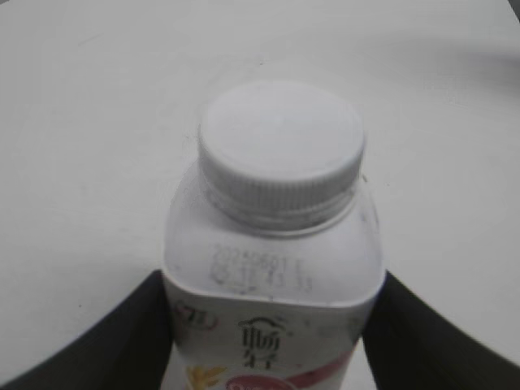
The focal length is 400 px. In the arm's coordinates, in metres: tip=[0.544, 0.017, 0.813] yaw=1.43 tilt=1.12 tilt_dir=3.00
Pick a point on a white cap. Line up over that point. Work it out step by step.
White cap: at (282, 142)
Going straight down, the gripper lands at: (269, 299)
Error right in the image: about 0.002 m
Error up in the image: about 0.006 m
Image right, in the arm's axes = (cos(yaw), sin(yaw)) = (cos(1.43), sin(1.43)) = (0.140, 0.990)
Image up, in the arm's axes = (-sin(yaw), cos(yaw)) = (-0.990, 0.140)
Move = error right * image right + error up * image up = 0.002 * (0.140, 0.990) + 0.006 * (-0.990, 0.140) = (-0.006, 0.003) m
Target = tip + move = (0.544, 0.017) + (-0.006, 0.003) = (0.538, 0.020) m
Length of the move = sqrt((-0.006)^2 + 0.003^2) = 0.007 m
Already lined up (within 0.02 m)? 0.007 < 0.02, so yes
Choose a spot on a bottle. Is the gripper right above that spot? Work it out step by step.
Bottle: at (273, 270)
Going straight down, the gripper lands at: (269, 299)
Error right in the image: about 0.001 m
Error up in the image: about -0.012 m, ignoring height (the point only appears above the landing spot because of the viewpoint)
Image right, in the arm's axes = (cos(yaw), sin(yaw)) = (cos(1.43), sin(1.43)) = (0.140, 0.990)
Image up, in the arm's axes = (-sin(yaw), cos(yaw)) = (-0.990, 0.140)
Move = error right * image right + error up * image up = 0.001 * (0.140, 0.990) + (-0.012) * (-0.990, 0.140) = (0.012, -0.001) m
Target = tip + move = (0.544, 0.017) + (0.012, -0.001) = (0.556, 0.016) m
Length of the move = sqrt(0.012^2 + (-0.001)^2) = 0.012 m
Lined up (within 0.02 m)? 0.012 < 0.02, so yes
